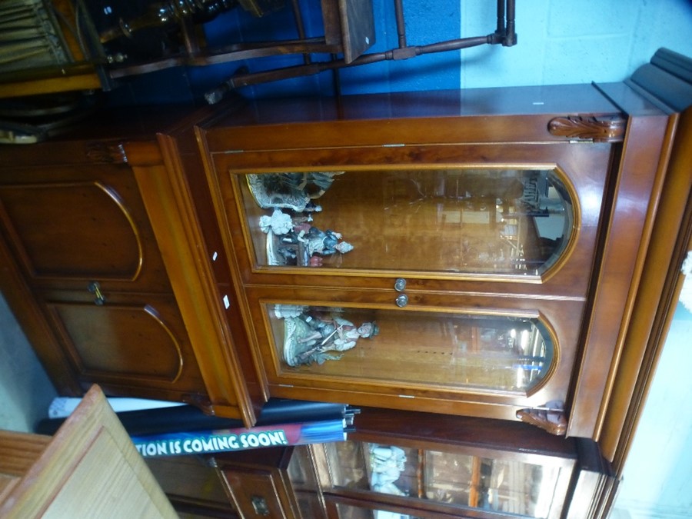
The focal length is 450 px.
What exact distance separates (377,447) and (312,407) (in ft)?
0.84

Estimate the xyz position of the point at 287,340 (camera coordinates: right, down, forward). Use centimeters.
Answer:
(-15, 20, 112)

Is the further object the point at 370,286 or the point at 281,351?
the point at 281,351

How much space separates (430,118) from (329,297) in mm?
429

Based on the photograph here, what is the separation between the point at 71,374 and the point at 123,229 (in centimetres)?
53

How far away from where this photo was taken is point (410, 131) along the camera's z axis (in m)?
0.77

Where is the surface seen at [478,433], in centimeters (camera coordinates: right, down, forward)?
(31, 41, 106)

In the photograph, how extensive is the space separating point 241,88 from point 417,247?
55 centimetres

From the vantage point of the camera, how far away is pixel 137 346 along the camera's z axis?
1110mm

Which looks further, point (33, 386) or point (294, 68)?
point (33, 386)

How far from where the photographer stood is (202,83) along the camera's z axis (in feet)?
3.79

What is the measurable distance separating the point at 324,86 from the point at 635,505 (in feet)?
5.57

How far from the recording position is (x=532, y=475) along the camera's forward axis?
115 centimetres

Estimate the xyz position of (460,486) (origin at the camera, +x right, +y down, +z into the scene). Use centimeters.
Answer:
(32, 63, 126)

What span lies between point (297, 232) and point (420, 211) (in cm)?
29

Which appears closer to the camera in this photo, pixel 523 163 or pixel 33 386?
pixel 523 163

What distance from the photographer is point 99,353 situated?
1.17 metres

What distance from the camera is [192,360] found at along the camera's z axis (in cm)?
108

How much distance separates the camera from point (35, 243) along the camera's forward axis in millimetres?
1042

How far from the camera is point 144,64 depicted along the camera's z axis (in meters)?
0.89

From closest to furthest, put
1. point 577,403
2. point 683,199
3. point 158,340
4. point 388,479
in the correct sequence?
point 683,199 → point 577,403 → point 158,340 → point 388,479

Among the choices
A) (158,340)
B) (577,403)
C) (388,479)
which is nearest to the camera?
(577,403)

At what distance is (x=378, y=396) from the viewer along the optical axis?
3.51ft
